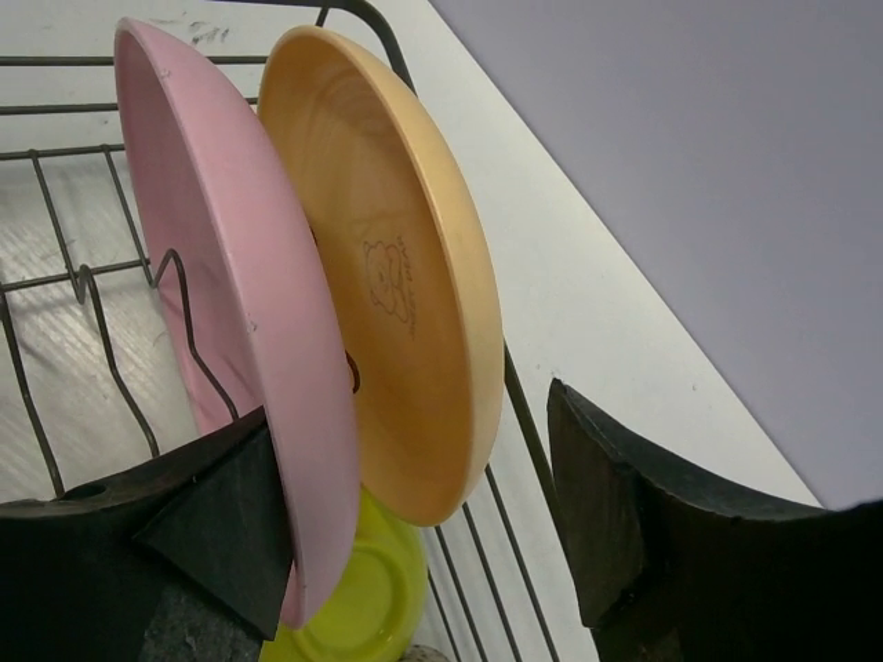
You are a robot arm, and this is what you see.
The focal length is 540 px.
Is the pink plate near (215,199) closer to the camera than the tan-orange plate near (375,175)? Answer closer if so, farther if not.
closer
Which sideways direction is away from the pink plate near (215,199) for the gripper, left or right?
right
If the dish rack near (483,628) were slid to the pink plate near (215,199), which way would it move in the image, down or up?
up
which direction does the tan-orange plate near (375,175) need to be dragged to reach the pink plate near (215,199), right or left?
left
